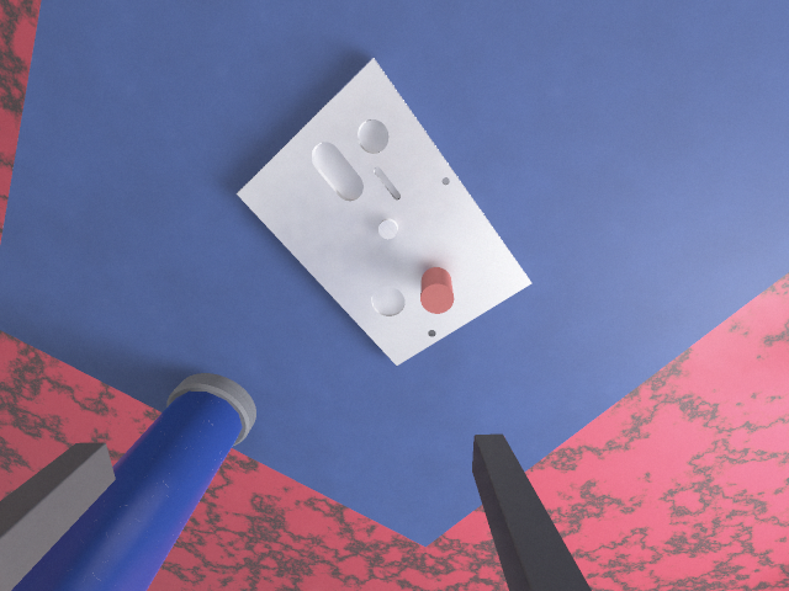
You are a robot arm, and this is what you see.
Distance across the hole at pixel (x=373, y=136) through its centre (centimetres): 2 cm
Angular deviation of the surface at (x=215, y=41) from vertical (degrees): 90 deg
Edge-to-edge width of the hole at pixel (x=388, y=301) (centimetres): 3 cm
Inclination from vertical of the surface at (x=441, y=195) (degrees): 90 deg
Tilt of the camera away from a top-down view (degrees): 26 deg
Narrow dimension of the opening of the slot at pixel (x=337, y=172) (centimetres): 2 cm
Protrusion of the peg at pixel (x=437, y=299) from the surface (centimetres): 3 cm
